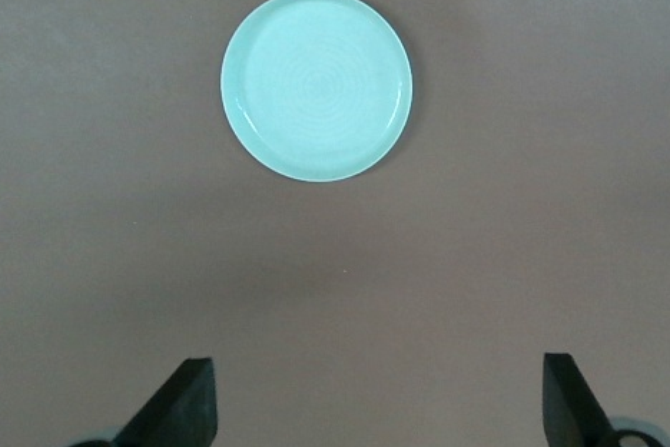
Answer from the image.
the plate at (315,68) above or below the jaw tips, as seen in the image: above
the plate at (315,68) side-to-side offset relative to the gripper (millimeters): left by 90
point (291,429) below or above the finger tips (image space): below
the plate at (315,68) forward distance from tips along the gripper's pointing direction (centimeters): 39.2
